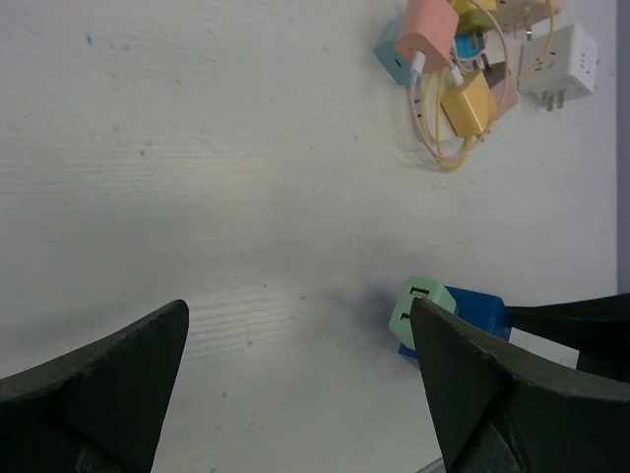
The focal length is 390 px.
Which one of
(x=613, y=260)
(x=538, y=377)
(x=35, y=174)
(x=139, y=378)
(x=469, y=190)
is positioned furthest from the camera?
(x=613, y=260)

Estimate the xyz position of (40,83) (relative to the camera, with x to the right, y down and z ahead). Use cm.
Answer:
(-14.2, -7.9, 19.2)

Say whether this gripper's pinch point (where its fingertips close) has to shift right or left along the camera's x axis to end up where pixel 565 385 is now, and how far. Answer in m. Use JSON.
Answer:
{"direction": "right", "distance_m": 0.051}

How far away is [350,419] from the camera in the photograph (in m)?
0.313

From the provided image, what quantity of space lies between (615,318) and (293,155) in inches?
9.15

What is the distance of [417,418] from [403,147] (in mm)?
252

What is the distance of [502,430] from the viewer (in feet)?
0.254

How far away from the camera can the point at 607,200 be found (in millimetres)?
606

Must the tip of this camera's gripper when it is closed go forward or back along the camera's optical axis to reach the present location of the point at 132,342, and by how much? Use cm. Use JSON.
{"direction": "back", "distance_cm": 4.7}

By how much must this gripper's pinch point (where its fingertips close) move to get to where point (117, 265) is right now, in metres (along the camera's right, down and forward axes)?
(-0.106, -0.010, 0.066)

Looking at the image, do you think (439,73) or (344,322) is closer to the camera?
(344,322)

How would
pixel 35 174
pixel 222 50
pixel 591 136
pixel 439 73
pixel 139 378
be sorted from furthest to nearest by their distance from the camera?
pixel 591 136 > pixel 439 73 > pixel 222 50 > pixel 35 174 > pixel 139 378

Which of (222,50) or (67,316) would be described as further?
(222,50)

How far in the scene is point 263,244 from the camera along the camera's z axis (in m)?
0.265

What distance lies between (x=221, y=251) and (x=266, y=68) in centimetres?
12.9

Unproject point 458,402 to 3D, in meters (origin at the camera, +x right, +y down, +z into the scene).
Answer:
(0.036, 0.043, 0.101)

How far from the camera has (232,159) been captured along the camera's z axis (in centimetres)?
25.1

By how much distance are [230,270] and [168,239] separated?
44 mm

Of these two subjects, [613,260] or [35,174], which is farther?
[613,260]

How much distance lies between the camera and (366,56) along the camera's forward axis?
31.4 centimetres

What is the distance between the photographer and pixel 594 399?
0.052m

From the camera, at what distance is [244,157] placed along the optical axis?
256 mm

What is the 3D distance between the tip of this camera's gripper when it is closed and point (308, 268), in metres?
0.138

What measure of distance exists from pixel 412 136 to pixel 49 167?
0.904ft

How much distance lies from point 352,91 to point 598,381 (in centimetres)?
27.8

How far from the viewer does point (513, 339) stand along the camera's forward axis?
454mm

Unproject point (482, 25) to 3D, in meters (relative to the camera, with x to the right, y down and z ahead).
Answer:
(0.143, -0.190, 0.337)
